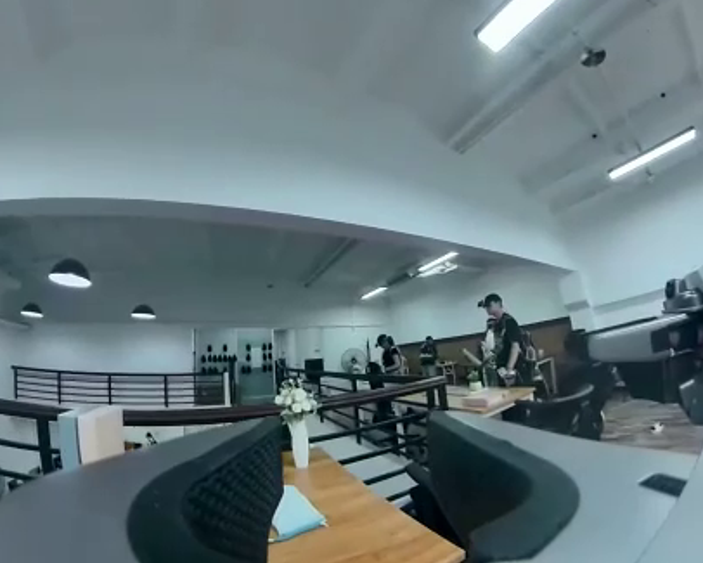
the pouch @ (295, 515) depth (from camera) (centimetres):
60
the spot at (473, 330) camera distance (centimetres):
536
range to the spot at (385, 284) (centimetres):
643
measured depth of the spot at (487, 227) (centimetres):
269
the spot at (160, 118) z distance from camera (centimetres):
147
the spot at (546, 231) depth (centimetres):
347
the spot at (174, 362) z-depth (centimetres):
530
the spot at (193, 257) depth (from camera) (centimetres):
491
